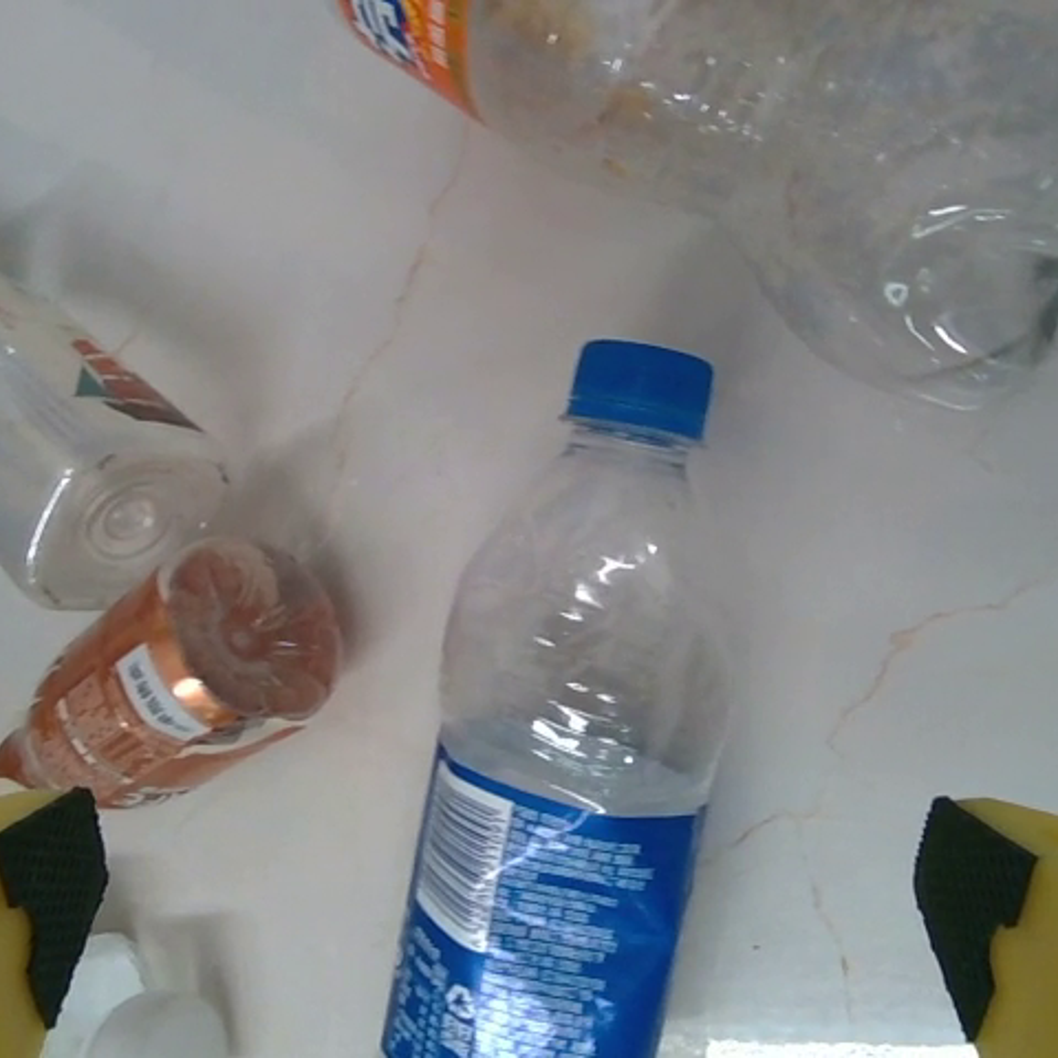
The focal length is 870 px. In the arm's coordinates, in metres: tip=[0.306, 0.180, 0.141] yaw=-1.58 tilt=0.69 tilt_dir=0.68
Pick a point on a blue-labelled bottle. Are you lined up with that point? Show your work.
Blue-labelled bottle: pixel (587, 695)
Where the gripper would land if lowered vertically: (756, 694)
Gap right in the picture ≈ -0.027 m
Gap up in the picture ≈ 0.003 m
Picture right, in the arm's axes = (cos(yaw), sin(yaw)) = (cos(-1.58), sin(-1.58)) = (-0.009, -1.000)
Picture up, in the arm's axes = (-sin(yaw), cos(yaw)) = (1.000, -0.009)
Move = gap right × picture right + gap up × picture up = -0.027 × (-0.009, -1.000) + 0.003 × (1.000, -0.009) = (0.003, 0.027) m
New position = tip + move = (0.306, 0.180) + (0.003, 0.027) = (0.309, 0.207) m
Length of the move = √(0.003² + 0.027²) = 0.027 m
Lined up (within 0.02 m)? 0.027 ≥ 0.02, so no
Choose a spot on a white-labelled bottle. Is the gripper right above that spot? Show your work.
White-labelled bottle: pixel (84, 479)
Where the gripper would land if lowered vertically: (756, 694)
Gap right in the picture ≈ -0.159 m
Gap up in the picture ≈ 0.053 m
Picture right, in the arm's axes = (cos(yaw), sin(yaw)) = (cos(-1.58), sin(-1.58)) = (-0.009, -1.000)
Picture up, in the arm's axes = (-sin(yaw), cos(yaw)) = (1.000, -0.009)
Move = gap right × picture right + gap up × picture up = -0.159 × (-0.009, -1.000) + 0.053 × (1.000, -0.009) = (0.054, 0.159) m
New position = tip + move = (0.306, 0.180) + (0.054, 0.159) = (0.360, 0.339) m
Length of the move = √(0.054² + 0.159²) = 0.168 m
Lined up (within 0.02 m)? 0.168 ≥ 0.02, so no
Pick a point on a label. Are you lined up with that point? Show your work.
Label: pixel (538, 937)
Where the gripper would land if lowered vertically: (756, 694)
Gap right in the picture ≈ -0.033 m
Gap up in the picture ≈ -0.044 m
Picture right, in the arm's axes = (cos(yaw), sin(yaw)) = (cos(-1.58), sin(-1.58)) = (-0.009, -1.000)
Picture up, in the arm's axes = (-sin(yaw), cos(yaw)) = (1.000, -0.009)
Move = gap right × picture right + gap up × picture up = -0.033 × (-0.009, -1.000) + (-0.044) × (1.000, -0.009) = (-0.044, 0.033) m
New position = tip + move = (0.306, 0.180) + (-0.044, 0.033) = (0.262, 0.213) m
Length of the move = √((-0.044)² + 0.033²) = 0.055 m
Lined up (within 0.02 m)? 0.055 ≥ 0.02, so no
